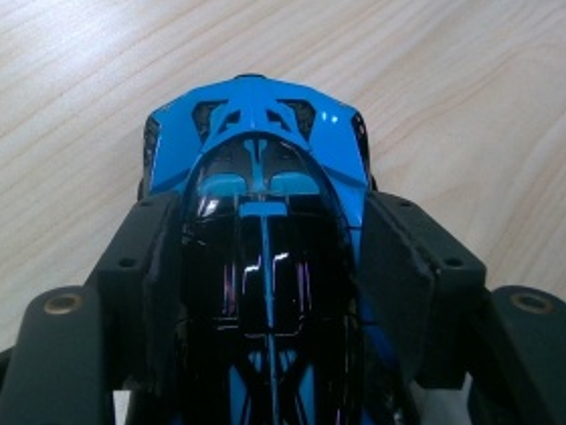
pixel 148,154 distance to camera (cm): 10.9
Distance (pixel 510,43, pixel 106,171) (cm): 17.2
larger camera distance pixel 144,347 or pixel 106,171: pixel 106,171
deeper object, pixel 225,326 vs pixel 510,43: pixel 510,43
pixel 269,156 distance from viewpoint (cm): 11.4
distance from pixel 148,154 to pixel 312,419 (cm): 7.1
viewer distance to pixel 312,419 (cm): 8.1
